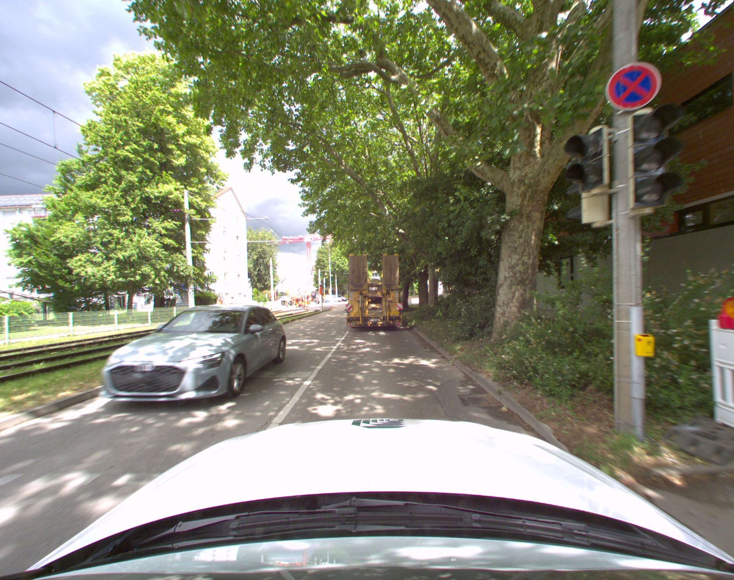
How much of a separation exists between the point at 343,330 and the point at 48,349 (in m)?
10.3

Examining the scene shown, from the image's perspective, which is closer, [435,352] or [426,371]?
[426,371]

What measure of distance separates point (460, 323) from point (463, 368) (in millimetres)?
2398

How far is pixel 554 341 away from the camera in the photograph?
192 inches

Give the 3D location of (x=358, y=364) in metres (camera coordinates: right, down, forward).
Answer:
(-0.17, 1.68, 7.22)

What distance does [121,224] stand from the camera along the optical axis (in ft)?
70.2

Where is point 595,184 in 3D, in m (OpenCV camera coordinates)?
(2.21, -1.00, 3.05)

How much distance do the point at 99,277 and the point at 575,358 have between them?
78.2 feet

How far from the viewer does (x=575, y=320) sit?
4.51m

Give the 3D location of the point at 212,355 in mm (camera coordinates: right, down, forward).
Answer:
(-2381, 1001, 4935)

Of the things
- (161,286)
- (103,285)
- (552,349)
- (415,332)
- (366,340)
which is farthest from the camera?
(161,286)

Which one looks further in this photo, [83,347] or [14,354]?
[83,347]

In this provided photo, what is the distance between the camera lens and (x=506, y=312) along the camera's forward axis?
6.78m

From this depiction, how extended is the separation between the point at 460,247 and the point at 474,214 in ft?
4.28

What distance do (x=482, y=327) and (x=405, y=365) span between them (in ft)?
8.82

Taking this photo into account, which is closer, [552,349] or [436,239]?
[552,349]

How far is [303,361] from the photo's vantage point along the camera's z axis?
303 inches

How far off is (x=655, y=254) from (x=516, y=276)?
7.41 meters

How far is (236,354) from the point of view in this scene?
17.0 ft

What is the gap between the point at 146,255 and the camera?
20.8m

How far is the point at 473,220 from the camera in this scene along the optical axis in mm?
7164

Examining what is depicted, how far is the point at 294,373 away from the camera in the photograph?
646cm

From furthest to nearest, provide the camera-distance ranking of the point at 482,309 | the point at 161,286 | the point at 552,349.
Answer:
the point at 161,286 → the point at 482,309 → the point at 552,349
